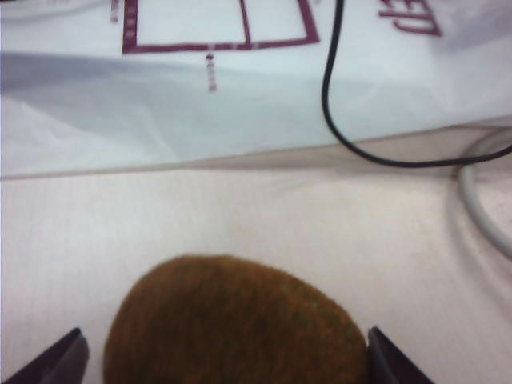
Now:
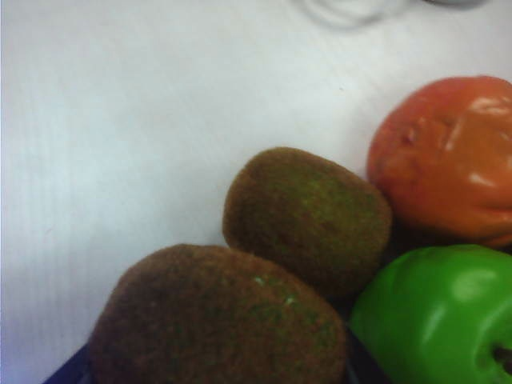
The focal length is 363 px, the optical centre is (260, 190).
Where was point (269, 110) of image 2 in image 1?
out of view
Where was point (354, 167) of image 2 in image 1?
out of view
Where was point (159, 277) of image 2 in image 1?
on the gripper
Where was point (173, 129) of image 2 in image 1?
out of view
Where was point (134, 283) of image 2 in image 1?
on the gripper
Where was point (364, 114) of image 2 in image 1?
out of view
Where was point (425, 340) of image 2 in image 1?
out of view
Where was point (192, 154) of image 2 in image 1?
out of view
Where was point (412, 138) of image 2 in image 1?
out of view
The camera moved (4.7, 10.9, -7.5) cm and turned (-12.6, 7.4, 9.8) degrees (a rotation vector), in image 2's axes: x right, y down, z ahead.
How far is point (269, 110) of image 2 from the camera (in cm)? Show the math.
Match in image 1: out of view, so can't triangulate
Depth by eye ≈ 20.8 cm
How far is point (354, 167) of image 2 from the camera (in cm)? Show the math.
Match in image 1: out of view, so can't triangulate
Depth by eye ≈ 20.1 cm
